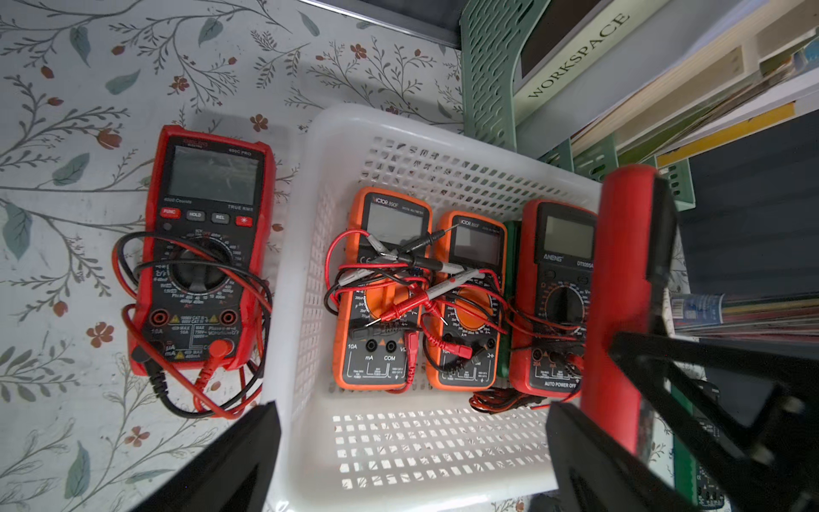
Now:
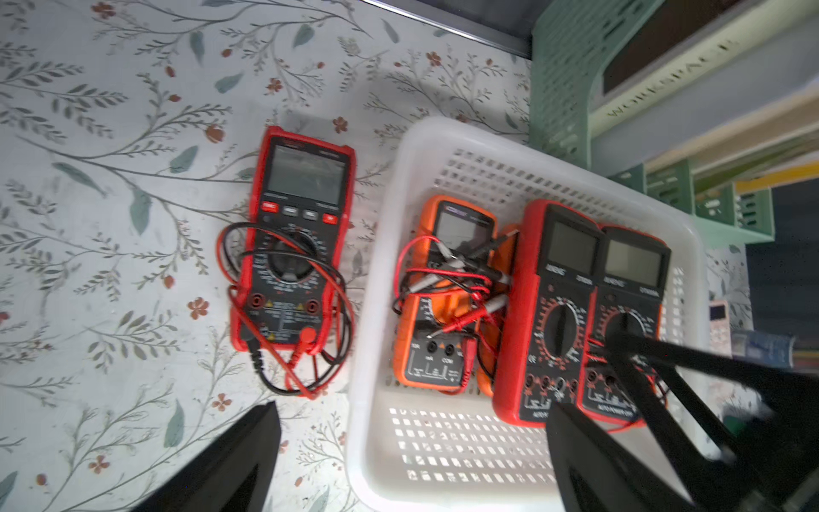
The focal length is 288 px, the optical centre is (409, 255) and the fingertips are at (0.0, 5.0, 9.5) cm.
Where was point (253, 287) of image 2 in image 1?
[154, 303]
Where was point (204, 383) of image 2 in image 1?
[113, 418]
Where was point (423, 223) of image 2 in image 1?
[352, 218]
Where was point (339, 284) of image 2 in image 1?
[260, 290]
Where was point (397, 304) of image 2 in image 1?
[333, 304]
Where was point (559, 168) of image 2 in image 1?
[484, 151]
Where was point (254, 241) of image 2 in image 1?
[153, 251]
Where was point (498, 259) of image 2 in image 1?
[438, 247]
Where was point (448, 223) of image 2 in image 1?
[377, 215]
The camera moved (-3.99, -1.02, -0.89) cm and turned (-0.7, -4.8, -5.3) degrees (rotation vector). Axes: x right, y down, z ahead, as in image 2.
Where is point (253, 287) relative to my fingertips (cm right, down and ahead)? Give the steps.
Match in image 1: (154, 303)
Lens distortion: small
Corrected for the turn = (154, 303) rotated by (0.7, 4.8, 5.3) degrees = (192, 275)
Disparity in x = 192 - 253 = -61 px
Pixels from centre = 192 - 409 = -217 px
Depth = (focal length * move right - pixels from centre * move ahead) / disparity = (288 * (-3.99) - (-217) * (-0.89)) / (-61) = (-1149.12 - 193.13) / (-61) = -1342.25 / (-61) = 22.0 cm
Right of the camera = (x - centre x) * depth / focal length = (253 - 409) * 22.0 / 288 = -11.9 cm
Down from the camera = (y - centre y) * depth / focal length = (287 - 255) * 22.0 / 288 = 2.4 cm
Offset = (right, down, depth) - fingertips = (-11.9, 2.4, 22.0) - (0.0, 5.0, 9.5) = (-11.9, -2.6, 12.5) cm
Would closing now pinch that exact spot? no
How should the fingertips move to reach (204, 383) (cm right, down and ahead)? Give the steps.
Match in image 1: (113, 418)
Lens distortion: small
Corrected for the turn = (113, 418) rotated by (0.7, 4.8, 5.3) degrees = (148, 376)
Disparity in x = 148 - 204 = -56 px
Pixels from centre = 148 - 409 = -261 px
Depth = (focal length * move right - pixels from centre * move ahead) / disparity = (288 * (-3.99) - (-261) * (-0.89)) / (-56) = (-1149.12 - 232.29) / (-56) = -1381.41 / (-56) = 24.7 cm
Right of the camera ~ -17.6 cm
Down from the camera ~ 10.3 cm
Offset = (right, down, depth) - fingertips = (-17.6, 10.3, 24.7) - (0.0, 5.0, 9.5) = (-17.6, 5.3, 15.2) cm
Would closing now pinch that exact spot? no
